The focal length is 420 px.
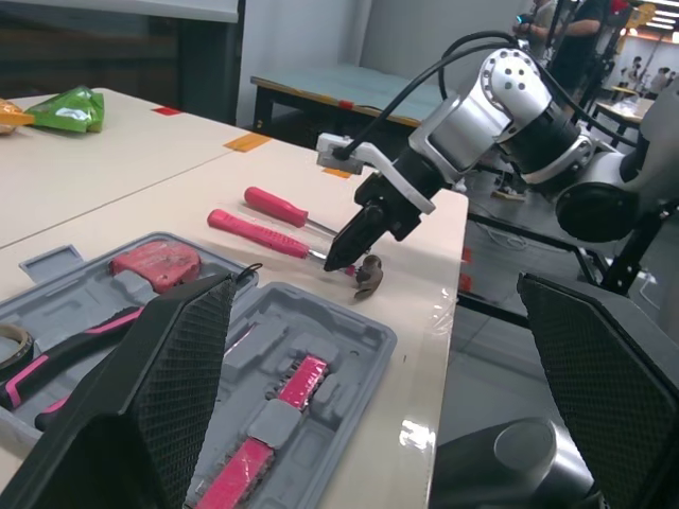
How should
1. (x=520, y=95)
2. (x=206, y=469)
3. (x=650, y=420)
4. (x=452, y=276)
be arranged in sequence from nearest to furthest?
(x=650, y=420)
(x=206, y=469)
(x=520, y=95)
(x=452, y=276)

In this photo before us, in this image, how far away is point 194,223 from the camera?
455 millimetres

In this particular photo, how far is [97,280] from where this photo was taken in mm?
326

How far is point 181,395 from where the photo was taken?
7.1 cm

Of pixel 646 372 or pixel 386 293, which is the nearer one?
pixel 646 372

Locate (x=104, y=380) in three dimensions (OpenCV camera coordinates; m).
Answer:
(-0.034, 0.018, 0.060)

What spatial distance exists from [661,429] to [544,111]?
13.78 inches

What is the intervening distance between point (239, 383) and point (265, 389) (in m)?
0.017

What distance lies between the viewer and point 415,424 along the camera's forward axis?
282mm

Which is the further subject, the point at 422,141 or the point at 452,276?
the point at 452,276

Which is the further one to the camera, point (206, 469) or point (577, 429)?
point (206, 469)

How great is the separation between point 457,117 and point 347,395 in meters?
0.236

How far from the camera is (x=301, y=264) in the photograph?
42.6 centimetres

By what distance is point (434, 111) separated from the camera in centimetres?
36.8

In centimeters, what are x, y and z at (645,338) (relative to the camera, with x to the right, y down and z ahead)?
(4.9, 1.3, 6.7)

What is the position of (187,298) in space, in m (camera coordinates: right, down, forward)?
(-0.029, 0.008, 0.078)

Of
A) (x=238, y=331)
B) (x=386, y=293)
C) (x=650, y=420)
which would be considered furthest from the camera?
(x=386, y=293)

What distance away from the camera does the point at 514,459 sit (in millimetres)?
371

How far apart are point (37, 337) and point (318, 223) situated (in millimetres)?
318

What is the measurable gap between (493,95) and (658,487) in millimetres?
341

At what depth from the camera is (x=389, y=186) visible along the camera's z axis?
366 mm

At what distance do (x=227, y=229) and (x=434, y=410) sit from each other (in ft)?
0.883

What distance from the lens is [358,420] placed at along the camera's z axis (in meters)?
0.258
